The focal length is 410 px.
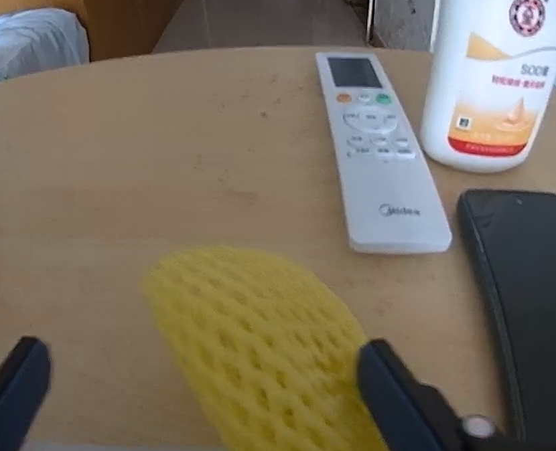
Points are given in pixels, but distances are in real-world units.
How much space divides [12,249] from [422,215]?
212 mm

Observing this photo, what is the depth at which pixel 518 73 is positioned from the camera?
0.569 ft

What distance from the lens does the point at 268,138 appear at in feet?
0.820

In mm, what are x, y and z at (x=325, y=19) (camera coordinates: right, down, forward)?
(349, -1299, 2372)

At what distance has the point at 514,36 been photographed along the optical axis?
0.160 m

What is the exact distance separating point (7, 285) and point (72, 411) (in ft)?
0.271

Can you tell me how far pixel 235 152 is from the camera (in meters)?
0.241

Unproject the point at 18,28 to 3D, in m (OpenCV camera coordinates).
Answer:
(-0.895, -0.726, 1.132)

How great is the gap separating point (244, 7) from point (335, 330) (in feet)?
9.432

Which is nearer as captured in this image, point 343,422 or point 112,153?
point 343,422

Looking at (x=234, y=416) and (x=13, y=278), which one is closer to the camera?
(x=234, y=416)

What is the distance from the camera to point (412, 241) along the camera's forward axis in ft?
0.565

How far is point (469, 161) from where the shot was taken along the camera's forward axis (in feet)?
0.713

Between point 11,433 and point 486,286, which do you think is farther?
point 486,286

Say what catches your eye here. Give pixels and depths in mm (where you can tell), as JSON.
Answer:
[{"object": "remote", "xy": [376, 155], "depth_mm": 207}, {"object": "round wooden table", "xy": [175, 148], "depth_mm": 245}, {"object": "yellow foam net", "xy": [269, 376]}]

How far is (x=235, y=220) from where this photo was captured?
0.668 ft

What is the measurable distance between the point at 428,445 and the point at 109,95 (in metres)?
0.316

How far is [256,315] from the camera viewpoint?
115 mm
